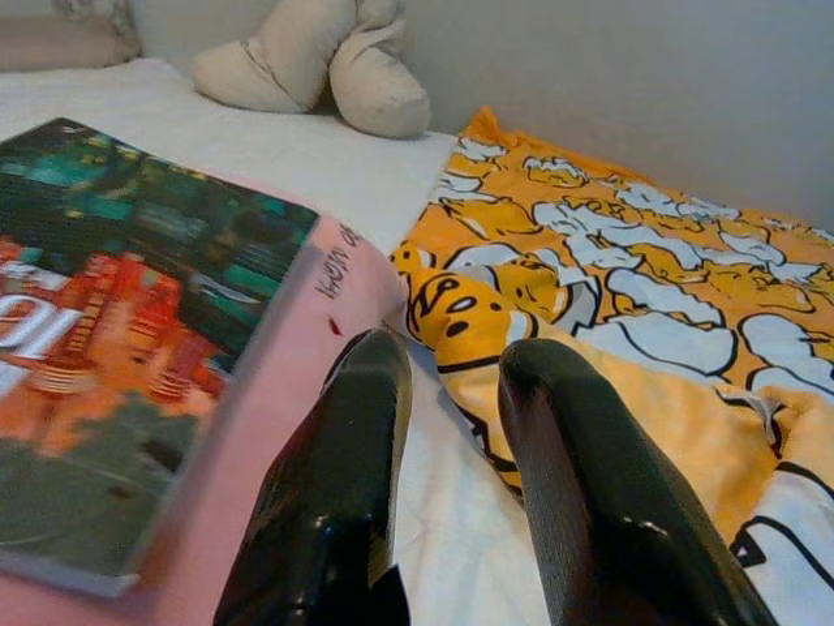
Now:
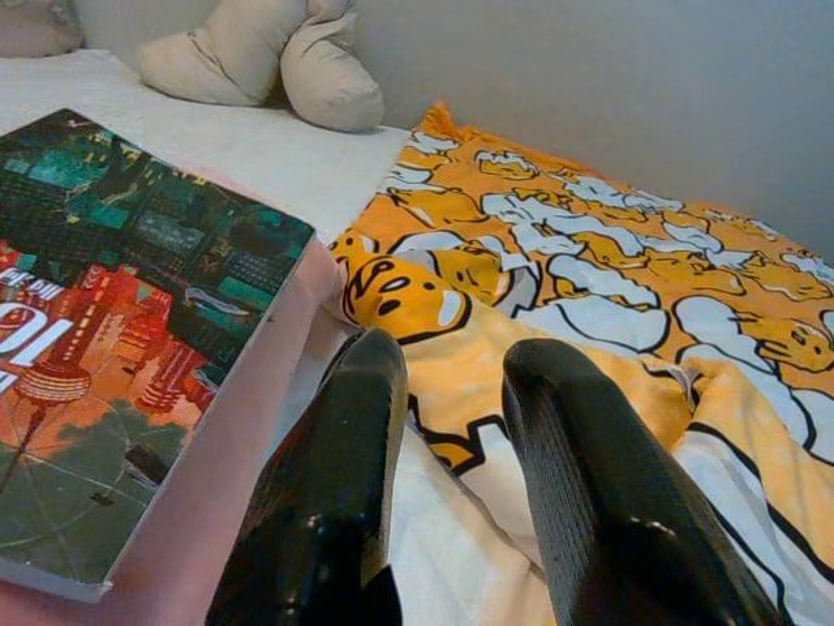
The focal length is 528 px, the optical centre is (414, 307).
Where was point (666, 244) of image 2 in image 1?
[725, 256]
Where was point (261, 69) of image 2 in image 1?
[310, 77]
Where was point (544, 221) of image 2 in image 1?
[598, 232]
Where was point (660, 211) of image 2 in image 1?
[715, 220]
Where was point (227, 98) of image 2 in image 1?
[277, 105]
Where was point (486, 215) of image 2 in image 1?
[539, 226]
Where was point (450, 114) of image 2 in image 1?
[496, 119]
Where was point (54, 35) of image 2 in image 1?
[113, 46]
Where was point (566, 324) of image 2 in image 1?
[629, 343]
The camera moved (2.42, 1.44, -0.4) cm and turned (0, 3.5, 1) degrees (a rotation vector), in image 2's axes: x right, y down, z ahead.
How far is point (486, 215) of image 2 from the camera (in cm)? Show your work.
In image 1: (539, 226)
Lens distortion: small
Without the rotation = (539, 226) rotated by (0, -3.5, -1) degrees = (504, 225)
Disparity in x = 504 - 486 = 18 px
Pixels from centre = 504 - 414 = 90 px
Depth = (focal length · move right - pixels from centre · move ahead) / disparity = (528 · 2.42 - 90 · (-0.4)) / 18 = (1277.76 - (-36)) / 18 = 1313.76 / 18 = 73.0 cm
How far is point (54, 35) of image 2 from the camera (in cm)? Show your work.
In image 1: (113, 46)
Lens distortion: small
Without the rotation = (113, 46) rotated by (0, -3.5, -1) degrees = (64, 42)
Disparity in x = 64 - 54 = 10 px
Pixels from centre = 64 - 414 = -350 px
Depth = (focal length · move right - pixels from centre · move ahead) / disparity = (528 · 2.42 - (-350) · (-0.4)) / 10 = (1277.76 - 140) / 10 = 1137.76 / 10 = 113.8 cm
